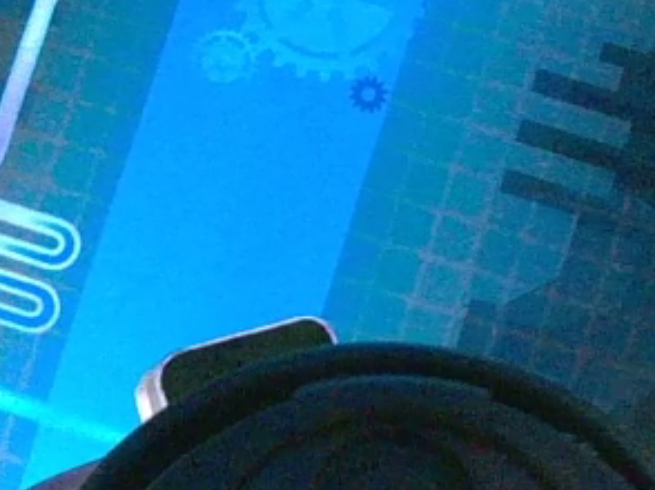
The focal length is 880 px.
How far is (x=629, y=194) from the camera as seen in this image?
709mm

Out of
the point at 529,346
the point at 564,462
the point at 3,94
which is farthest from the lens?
the point at 3,94

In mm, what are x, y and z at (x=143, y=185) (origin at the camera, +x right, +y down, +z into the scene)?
(-151, -47, 724)

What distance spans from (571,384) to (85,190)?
424 millimetres

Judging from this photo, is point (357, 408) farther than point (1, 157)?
No

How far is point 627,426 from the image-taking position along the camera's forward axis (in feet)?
2.231

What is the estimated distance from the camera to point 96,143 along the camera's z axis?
28.75 inches

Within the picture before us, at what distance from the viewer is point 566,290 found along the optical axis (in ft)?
2.292

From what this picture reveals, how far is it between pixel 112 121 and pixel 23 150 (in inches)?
3.07

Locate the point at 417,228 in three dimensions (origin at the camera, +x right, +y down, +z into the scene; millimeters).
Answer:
(73, -12, 712)

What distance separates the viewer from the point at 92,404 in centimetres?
69.8

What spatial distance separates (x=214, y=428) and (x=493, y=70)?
2.194ft

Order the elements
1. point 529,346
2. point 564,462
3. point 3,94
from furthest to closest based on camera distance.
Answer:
point 3,94, point 529,346, point 564,462

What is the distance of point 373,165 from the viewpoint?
72.1cm

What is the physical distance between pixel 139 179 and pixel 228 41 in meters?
0.136

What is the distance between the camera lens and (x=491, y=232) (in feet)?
2.324

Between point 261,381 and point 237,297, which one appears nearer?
point 261,381

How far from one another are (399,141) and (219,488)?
2.117 feet

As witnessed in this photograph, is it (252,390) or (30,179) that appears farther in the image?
(30,179)

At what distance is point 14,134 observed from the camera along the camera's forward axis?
2.404 feet

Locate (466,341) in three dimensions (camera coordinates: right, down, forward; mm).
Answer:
(111, 78, 695)

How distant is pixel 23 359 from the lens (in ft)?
2.313

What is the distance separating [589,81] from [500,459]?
0.679 m
